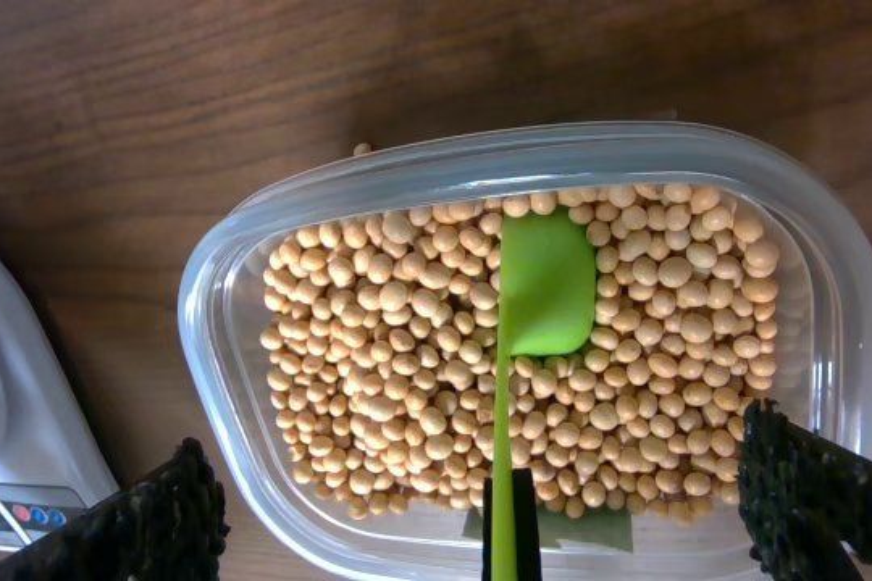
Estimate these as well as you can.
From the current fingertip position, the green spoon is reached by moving 0.9 inches right, 0.3 inches up and 1.8 inches forward.
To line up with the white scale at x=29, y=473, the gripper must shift left.
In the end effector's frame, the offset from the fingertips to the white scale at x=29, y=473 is 8.9 inches left, 5.1 inches down and 5.2 inches forward.
